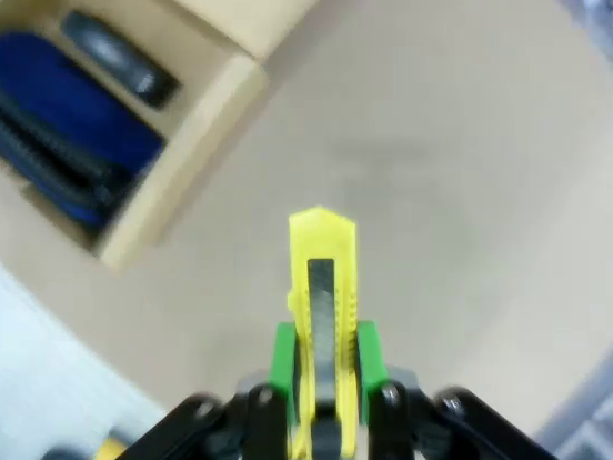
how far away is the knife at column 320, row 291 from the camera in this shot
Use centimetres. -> 13.0 centimetres
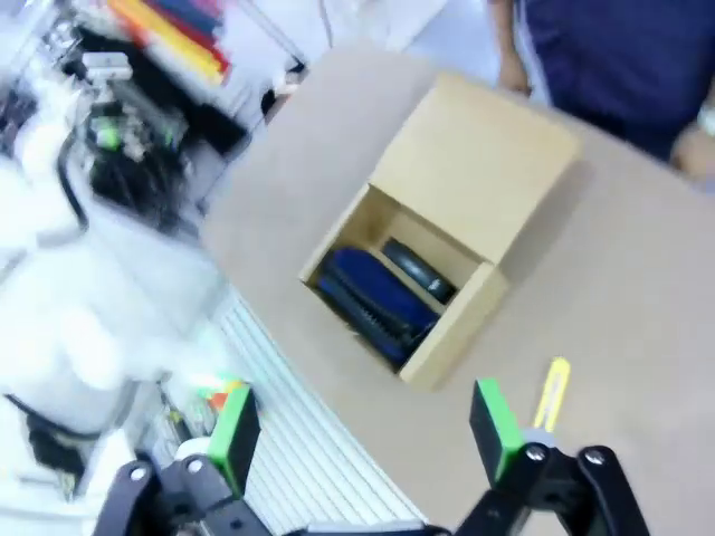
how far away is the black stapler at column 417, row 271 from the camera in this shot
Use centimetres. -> 55.9 centimetres
